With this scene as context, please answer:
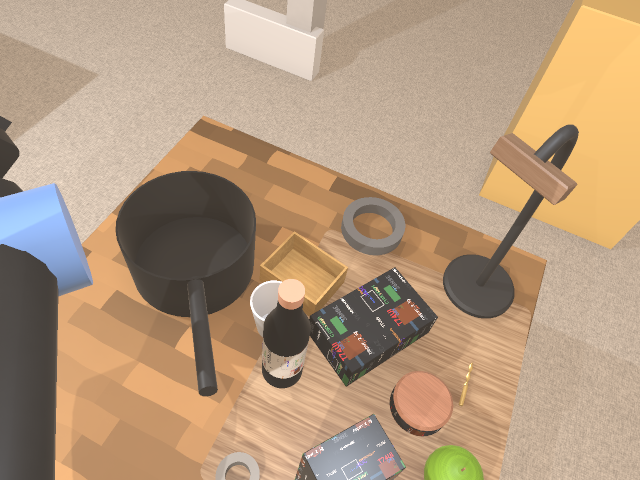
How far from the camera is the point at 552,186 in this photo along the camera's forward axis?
543mm

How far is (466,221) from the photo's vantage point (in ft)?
6.49

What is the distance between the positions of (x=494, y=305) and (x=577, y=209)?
1248 mm

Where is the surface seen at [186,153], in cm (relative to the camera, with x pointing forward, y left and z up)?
(100.3, 25.4, 16.4)

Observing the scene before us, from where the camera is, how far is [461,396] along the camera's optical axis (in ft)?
2.54

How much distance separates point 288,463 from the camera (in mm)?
701

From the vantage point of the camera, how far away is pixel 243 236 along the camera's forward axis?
897mm

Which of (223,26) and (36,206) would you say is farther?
(223,26)

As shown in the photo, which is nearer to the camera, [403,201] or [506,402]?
[506,402]

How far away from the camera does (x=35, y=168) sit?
190.9 cm

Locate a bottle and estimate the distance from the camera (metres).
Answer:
(286,337), 0.635 metres

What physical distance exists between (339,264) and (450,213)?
1251mm

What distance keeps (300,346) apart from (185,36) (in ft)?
7.14

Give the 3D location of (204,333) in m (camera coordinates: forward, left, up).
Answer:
(0.657, 0.144, -0.116)

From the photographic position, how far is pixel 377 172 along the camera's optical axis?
2075 mm

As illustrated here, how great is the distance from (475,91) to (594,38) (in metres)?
0.99

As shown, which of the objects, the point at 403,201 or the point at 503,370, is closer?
the point at 503,370

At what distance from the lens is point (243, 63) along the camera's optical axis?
93.59 inches
